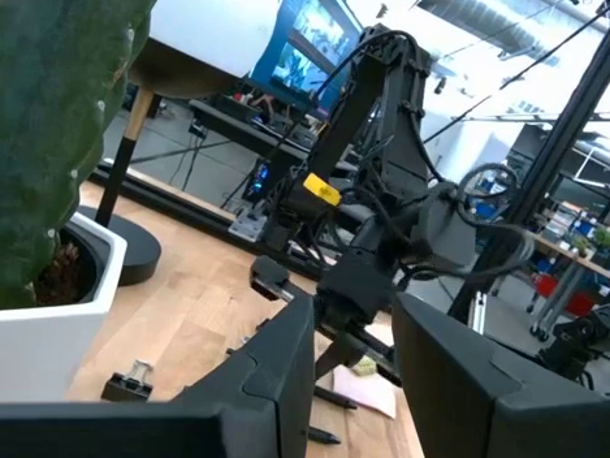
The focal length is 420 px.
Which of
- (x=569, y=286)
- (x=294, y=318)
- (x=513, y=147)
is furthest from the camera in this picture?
(x=513, y=147)

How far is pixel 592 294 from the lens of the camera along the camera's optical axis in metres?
4.068

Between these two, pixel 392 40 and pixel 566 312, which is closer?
pixel 392 40

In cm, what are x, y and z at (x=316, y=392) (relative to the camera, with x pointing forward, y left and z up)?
(42.8, -1.2, -16.7)

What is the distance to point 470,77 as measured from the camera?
15.911 ft

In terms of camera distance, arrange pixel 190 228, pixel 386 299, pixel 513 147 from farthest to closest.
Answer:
pixel 513 147 > pixel 190 228 > pixel 386 299

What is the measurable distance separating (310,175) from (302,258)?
16.7 centimetres

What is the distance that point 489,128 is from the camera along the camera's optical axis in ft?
17.050

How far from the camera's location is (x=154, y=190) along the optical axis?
2.507ft

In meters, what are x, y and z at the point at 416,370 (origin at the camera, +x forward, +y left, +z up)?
(0.087, -0.023, -0.030)

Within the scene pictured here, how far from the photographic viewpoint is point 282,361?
69 millimetres

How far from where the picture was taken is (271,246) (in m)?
0.736

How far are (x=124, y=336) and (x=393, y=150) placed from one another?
0.324 m

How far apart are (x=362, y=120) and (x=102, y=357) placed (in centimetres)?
47.1

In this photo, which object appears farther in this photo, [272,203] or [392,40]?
[272,203]

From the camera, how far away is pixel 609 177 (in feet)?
16.191

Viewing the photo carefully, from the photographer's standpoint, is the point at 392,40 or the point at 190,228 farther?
the point at 190,228

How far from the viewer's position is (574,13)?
3.891 meters

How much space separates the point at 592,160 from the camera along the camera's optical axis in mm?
4989

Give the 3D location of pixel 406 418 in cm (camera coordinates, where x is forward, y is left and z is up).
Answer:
(46.2, -11.3, -21.0)

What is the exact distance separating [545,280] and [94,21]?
5822 mm

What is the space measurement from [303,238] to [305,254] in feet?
0.117

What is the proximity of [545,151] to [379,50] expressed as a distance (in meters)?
0.349
